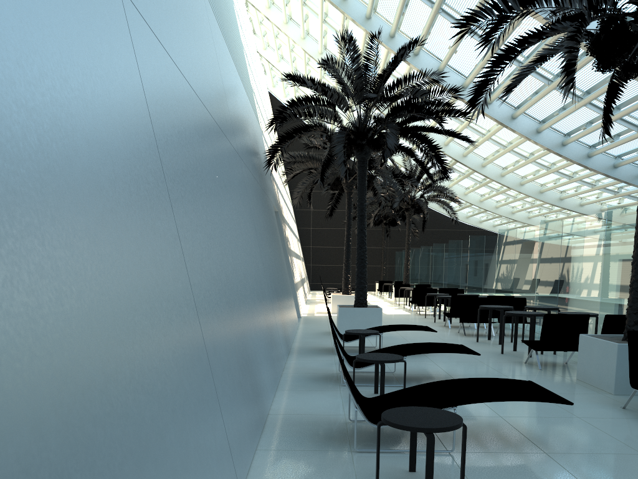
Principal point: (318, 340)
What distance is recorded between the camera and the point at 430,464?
3490mm

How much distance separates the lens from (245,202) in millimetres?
7808

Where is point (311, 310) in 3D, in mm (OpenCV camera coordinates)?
(-286, -1115, 19951)

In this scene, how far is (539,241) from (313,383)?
24.6 ft

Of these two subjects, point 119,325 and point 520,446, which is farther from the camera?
point 520,446

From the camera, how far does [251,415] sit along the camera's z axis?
185 inches

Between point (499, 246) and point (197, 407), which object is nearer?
point (197, 407)

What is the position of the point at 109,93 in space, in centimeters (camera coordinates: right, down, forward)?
(-102, -121, 266)

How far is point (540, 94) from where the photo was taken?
51.4 ft

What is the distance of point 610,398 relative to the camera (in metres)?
6.62

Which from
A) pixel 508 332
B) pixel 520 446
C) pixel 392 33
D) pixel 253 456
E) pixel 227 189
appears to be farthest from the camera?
pixel 392 33

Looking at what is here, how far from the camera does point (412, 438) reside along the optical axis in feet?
13.4

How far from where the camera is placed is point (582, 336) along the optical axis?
7583 mm

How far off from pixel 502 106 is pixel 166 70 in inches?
652

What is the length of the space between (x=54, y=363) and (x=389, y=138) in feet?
33.9

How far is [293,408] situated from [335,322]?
9807 mm

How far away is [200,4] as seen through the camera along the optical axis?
7.36 meters

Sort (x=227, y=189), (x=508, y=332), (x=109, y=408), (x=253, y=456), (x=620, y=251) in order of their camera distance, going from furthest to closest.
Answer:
(x=508, y=332) > (x=620, y=251) > (x=227, y=189) > (x=253, y=456) > (x=109, y=408)

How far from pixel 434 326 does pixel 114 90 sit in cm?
1274

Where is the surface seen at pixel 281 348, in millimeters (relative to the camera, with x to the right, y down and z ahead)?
(-588, 131, 8620)

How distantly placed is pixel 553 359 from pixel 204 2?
790cm

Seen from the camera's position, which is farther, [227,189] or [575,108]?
[575,108]

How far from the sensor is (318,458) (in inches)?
173
